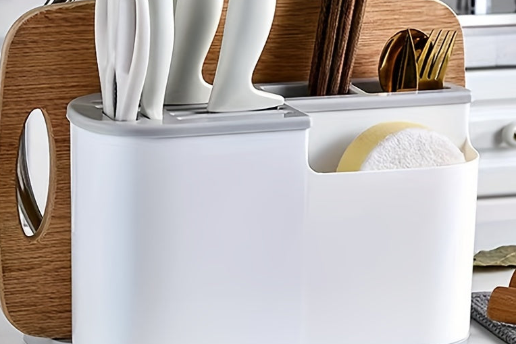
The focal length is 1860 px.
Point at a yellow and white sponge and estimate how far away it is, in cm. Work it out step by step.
Position in the image: (398, 149)
Endpoints: (344, 152), (454, 146)
Apparent size = √((454 - 344)² + (152 - 146)²) = 110 px
Physical size ≈ 7.6 cm
Distance from the camera = focal length × physical size / apparent size = 1860 × 7.6 / 110 = 128.5 cm
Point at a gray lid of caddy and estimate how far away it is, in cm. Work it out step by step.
Position in the image: (185, 121)
Endpoints: (67, 117), (310, 121)
Apparent size = √((310 - 67)² + (121 - 117)²) = 243 px
Physical size ≈ 15.8 cm
Distance from the camera = focal length × physical size / apparent size = 1860 × 15.8 / 243 = 120.9 cm
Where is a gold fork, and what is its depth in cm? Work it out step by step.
Position in the image: (435, 59)
Endpoints: (425, 90), (444, 30)
Apparent size = √((444 - 425)² + (90 - 30)²) = 63 px
Physical size ≈ 4.5 cm
Distance from the camera = focal length × physical size / apparent size = 1860 × 4.5 / 63 = 132.9 cm
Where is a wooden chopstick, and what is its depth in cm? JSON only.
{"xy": [321, 30], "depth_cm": 132.4}
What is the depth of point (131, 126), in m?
1.19
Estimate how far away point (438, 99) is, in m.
1.29
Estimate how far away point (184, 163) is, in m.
1.20
